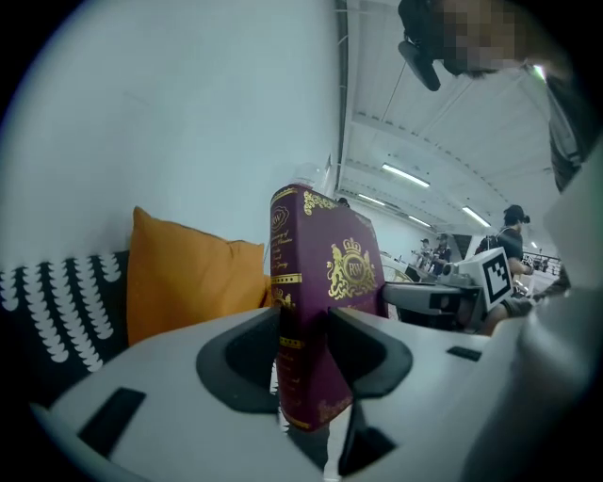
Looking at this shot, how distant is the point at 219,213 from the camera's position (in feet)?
1.803

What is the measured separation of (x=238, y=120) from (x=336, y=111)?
6.741 ft

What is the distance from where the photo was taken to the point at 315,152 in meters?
1.503

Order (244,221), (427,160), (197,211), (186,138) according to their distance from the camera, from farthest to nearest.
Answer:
(427,160), (244,221), (197,211), (186,138)

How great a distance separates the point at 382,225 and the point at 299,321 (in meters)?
6.121

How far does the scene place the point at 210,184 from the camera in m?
0.452

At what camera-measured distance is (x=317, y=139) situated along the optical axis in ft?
4.560

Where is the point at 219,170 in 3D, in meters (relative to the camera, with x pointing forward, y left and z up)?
(0.464, 0.323, 0.266)

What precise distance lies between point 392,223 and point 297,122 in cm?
568.3

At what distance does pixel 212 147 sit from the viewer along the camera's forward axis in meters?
0.389

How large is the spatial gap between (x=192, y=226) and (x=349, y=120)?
2621 mm

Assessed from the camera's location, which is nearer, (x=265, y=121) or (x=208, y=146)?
(x=208, y=146)

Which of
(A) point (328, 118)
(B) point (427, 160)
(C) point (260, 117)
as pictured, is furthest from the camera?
(B) point (427, 160)

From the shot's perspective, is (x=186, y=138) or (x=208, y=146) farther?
(x=208, y=146)

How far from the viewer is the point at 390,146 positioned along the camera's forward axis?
2.269 meters

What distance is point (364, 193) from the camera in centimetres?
516.8

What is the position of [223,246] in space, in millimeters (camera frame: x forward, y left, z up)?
(470, 287, -21)

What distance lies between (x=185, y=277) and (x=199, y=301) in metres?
0.083

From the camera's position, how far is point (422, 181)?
240.6 cm

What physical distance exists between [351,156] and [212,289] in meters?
4.088

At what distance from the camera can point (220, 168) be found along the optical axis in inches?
18.32

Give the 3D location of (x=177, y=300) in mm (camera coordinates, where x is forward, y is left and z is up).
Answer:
(278, 324, -156)

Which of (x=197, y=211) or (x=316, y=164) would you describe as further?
(x=316, y=164)
